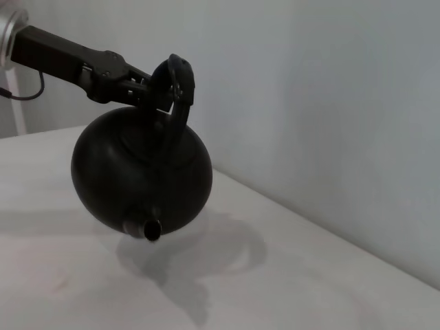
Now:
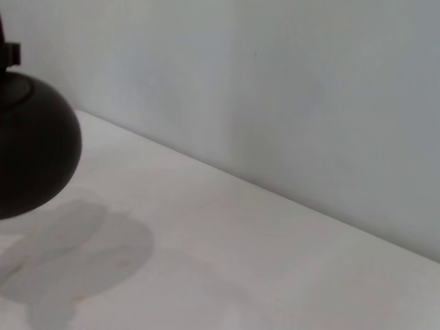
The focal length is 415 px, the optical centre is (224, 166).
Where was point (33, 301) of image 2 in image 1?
[78, 320]
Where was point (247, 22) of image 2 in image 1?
[306, 52]
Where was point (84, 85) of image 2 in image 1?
hidden
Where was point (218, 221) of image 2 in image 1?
[261, 250]
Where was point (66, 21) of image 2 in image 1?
[121, 35]
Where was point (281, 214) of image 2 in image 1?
[326, 249]
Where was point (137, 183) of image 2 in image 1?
hidden
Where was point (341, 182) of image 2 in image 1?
[393, 222]
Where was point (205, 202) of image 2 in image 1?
[248, 228]
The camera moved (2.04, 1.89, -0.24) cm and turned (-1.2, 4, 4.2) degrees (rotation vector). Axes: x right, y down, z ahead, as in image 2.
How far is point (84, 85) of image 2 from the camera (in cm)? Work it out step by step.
Same point in image 1: hidden, so can't triangulate
Estimated depth ≈ 75.6 cm
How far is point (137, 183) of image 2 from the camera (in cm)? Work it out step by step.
Same point in image 1: hidden, so can't triangulate
Estimated depth ≈ 53.1 cm
